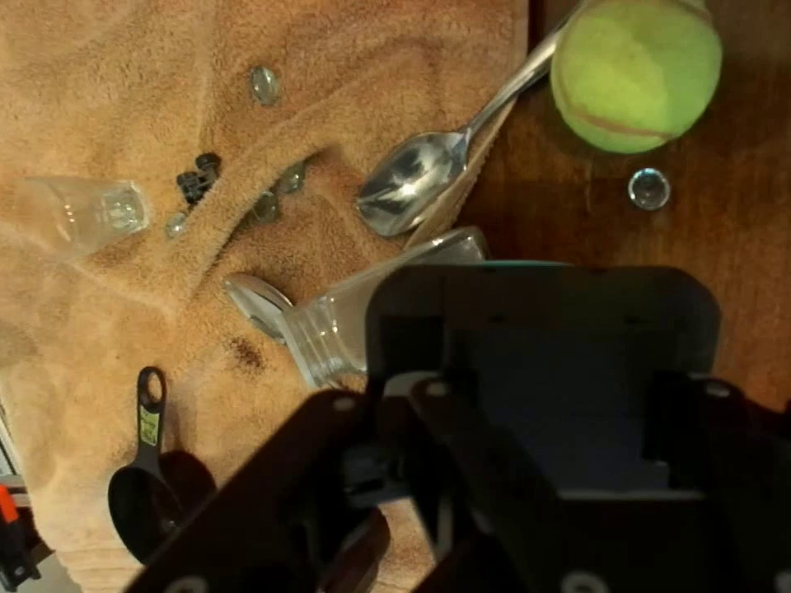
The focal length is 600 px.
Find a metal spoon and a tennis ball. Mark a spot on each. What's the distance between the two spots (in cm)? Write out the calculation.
Metal spoon: pixel (424, 163), depth ~ 29.8 cm
Tennis ball: pixel (640, 50), depth ~ 21.0 cm
Offset in the image plane ~ 7.9 cm
Depth offset = 29.8 - 21.0 = 8.8 cm
Distance = sqrt(offset in the image plane**2 + depth offset**2) = sqrt(7.9**2 + 8.8**2) = 11.8 cm
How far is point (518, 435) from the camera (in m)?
0.14
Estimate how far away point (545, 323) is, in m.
0.14
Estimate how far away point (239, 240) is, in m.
0.37
